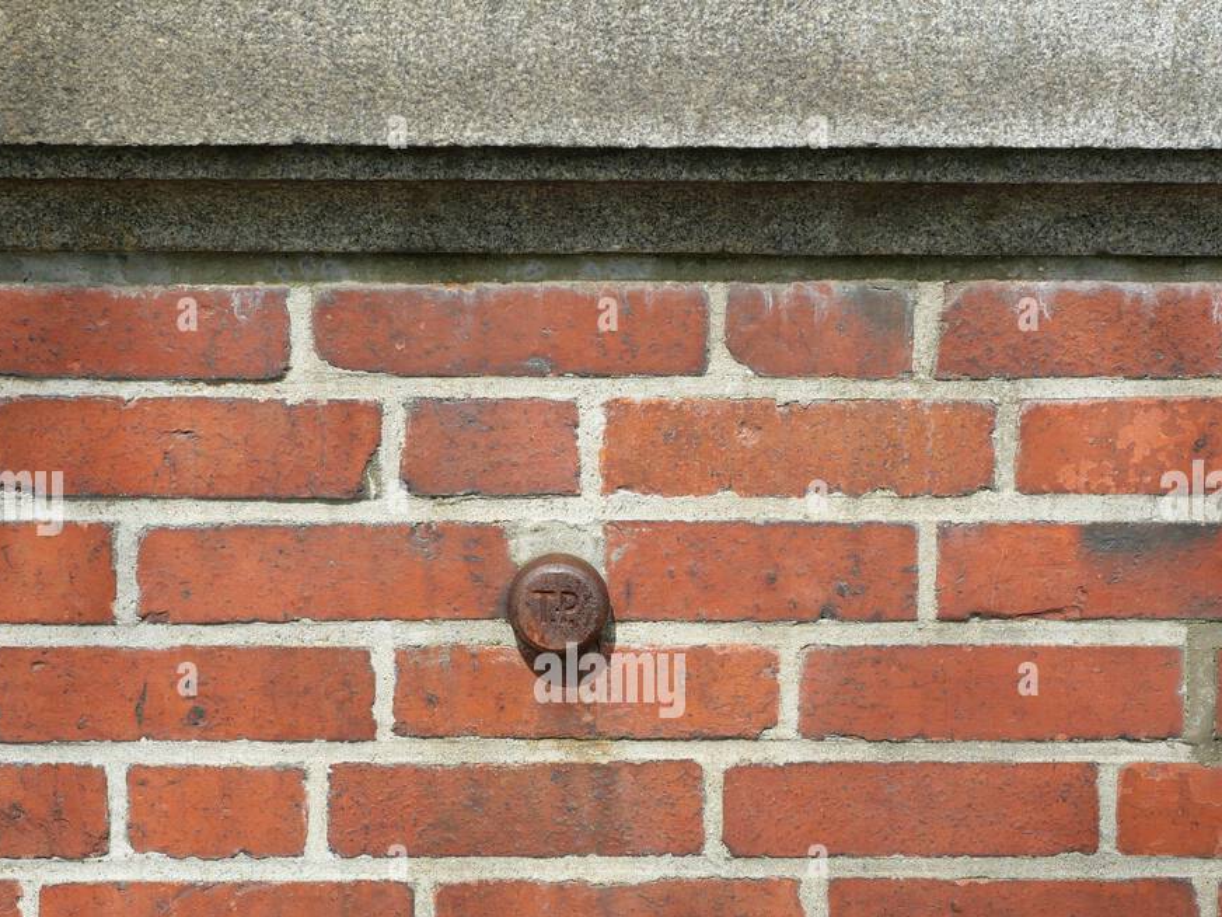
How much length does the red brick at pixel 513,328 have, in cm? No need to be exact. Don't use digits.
Twenty-two centimetres.
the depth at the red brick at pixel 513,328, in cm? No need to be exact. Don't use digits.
One hundred thirty centimetres.
